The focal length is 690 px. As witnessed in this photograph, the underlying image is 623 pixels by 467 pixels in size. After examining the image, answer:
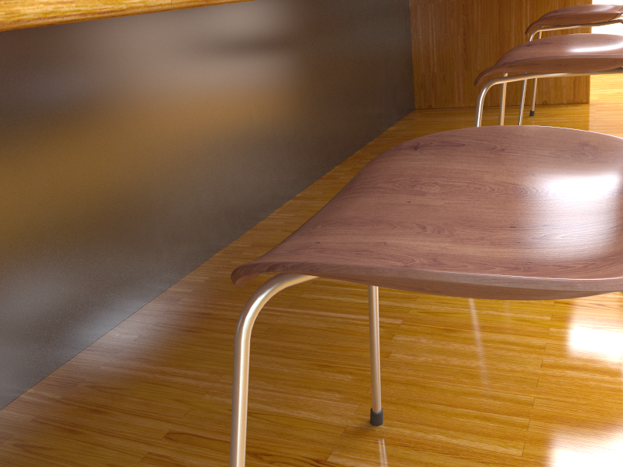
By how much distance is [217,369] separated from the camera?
111 centimetres

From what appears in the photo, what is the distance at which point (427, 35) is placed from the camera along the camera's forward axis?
9.87 ft

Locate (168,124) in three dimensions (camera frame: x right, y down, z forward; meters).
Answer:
(-0.30, -0.23, 1.42)

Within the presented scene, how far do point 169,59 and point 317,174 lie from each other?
82cm

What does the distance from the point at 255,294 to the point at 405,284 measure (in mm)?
143

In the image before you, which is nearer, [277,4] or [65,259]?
[65,259]

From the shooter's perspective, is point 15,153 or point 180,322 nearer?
point 15,153

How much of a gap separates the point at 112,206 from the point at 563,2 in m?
2.21

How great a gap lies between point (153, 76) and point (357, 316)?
63 cm

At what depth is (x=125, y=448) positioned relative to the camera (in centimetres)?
93

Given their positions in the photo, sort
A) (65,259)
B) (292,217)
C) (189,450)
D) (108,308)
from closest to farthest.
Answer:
(189,450)
(65,259)
(108,308)
(292,217)

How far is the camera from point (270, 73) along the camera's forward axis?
5.99ft

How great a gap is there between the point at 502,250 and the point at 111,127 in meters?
0.93

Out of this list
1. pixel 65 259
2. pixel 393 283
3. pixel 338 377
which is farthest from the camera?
pixel 65 259

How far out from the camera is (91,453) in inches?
36.4

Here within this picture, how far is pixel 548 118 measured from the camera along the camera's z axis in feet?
8.71

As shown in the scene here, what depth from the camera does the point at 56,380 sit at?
44.2 inches

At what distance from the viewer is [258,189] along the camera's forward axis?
179 centimetres

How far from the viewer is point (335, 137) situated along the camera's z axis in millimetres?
2269

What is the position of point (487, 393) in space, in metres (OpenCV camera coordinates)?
(0.25, 0.22, 0.98)

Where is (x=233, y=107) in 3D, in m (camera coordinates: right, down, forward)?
(-0.19, -0.31, 1.66)

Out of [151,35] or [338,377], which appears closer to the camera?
[338,377]

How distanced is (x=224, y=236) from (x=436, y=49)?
176 centimetres
